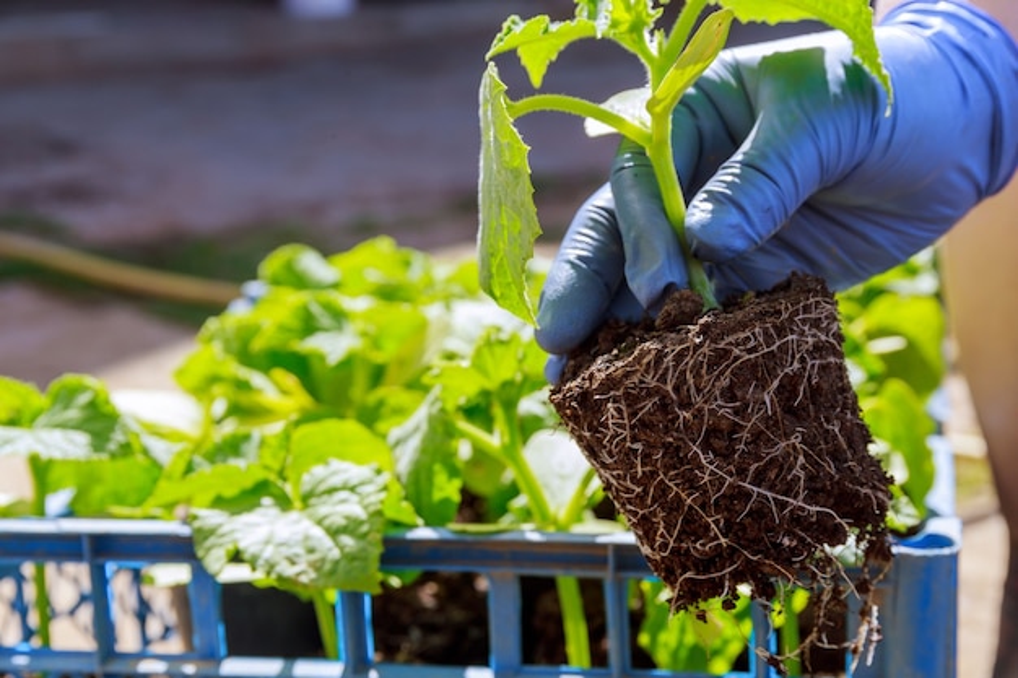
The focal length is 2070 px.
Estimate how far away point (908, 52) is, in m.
0.656
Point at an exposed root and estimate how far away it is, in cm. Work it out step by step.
Location: (737, 449)
Edges: (636, 329), (877, 638)
Size in pixels = √((877 − 636)² + (638 − 329)²) = 392 px
True size ≈ 10.8 cm
Distance = focal length × true size / size in pixels = 2070 × 10.8 / 392 = 57.0 cm
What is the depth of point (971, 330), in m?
0.818
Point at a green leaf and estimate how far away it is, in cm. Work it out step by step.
Location: (504, 204)
Edges: (491, 64), (511, 311)
Size in pixels = √((511 − 491)² + (311 − 64)²) = 248 px
True size ≈ 6.7 cm
Distance = focal length × true size / size in pixels = 2070 × 6.7 / 248 = 55.9 cm
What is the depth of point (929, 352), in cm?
91.4
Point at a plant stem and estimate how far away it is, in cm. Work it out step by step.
Location: (547, 524)
Edges: (501, 404), (589, 667)
Size in pixels = √((589 − 501)² + (667 − 404)²) = 277 px
True size ≈ 9.8 cm
Distance = focal length × true size / size in pixels = 2070 × 9.8 / 277 = 73.2 cm
